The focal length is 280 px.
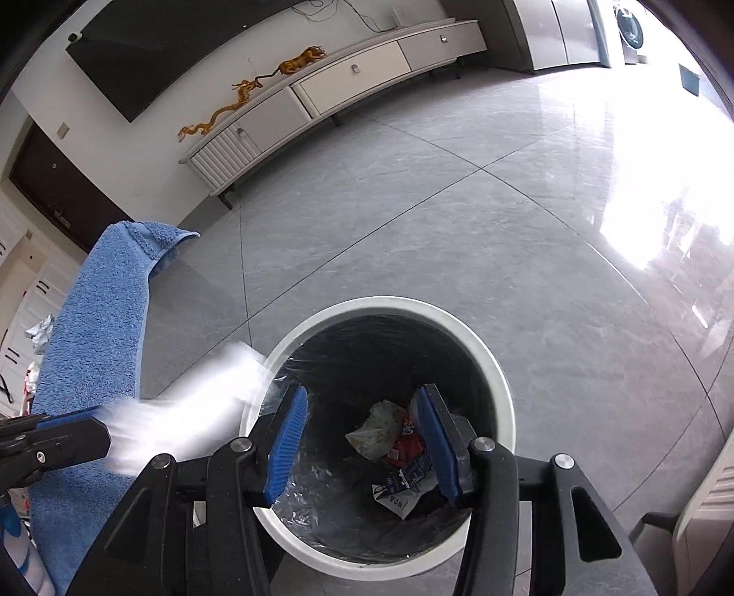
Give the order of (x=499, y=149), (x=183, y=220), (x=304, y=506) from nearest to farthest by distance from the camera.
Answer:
(x=304, y=506) → (x=499, y=149) → (x=183, y=220)

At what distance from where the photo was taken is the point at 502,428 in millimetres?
165

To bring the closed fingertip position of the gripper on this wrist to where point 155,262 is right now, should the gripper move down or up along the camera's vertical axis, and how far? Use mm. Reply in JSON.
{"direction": "up", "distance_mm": 125}

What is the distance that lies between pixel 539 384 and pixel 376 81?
1.488 m

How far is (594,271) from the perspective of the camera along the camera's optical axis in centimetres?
41.1

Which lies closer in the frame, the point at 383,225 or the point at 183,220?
the point at 383,225

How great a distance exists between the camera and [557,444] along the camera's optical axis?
323 millimetres

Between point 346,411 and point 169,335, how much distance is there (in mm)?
986

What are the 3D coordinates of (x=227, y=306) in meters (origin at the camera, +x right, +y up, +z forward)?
(-0.437, 0.042, 0.845)

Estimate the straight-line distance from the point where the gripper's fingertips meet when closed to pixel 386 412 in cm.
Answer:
25.5

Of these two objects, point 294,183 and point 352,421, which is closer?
point 352,421

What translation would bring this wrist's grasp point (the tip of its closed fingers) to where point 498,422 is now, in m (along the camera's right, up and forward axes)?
(0.093, -0.035, 0.039)

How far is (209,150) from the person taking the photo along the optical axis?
102.6 cm

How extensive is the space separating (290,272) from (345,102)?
1.016 m

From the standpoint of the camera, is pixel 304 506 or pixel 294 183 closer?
pixel 304 506

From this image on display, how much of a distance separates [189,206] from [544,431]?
1944 millimetres

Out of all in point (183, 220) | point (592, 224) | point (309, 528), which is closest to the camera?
point (309, 528)

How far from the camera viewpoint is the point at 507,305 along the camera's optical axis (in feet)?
1.541

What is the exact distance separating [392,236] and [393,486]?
55.8 cm

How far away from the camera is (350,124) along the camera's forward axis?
4.056 ft

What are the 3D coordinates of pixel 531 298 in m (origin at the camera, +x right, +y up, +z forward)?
(0.312, 0.038, 0.453)

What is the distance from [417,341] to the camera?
26.9 centimetres

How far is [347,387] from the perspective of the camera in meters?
0.343

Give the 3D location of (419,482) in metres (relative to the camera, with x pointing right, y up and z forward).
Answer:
(0.066, -0.190, 0.284)

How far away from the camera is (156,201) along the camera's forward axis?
128.9cm

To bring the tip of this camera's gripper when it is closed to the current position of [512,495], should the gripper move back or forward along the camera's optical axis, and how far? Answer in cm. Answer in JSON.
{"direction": "back", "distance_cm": 7.8}

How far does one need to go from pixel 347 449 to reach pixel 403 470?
0.263 feet
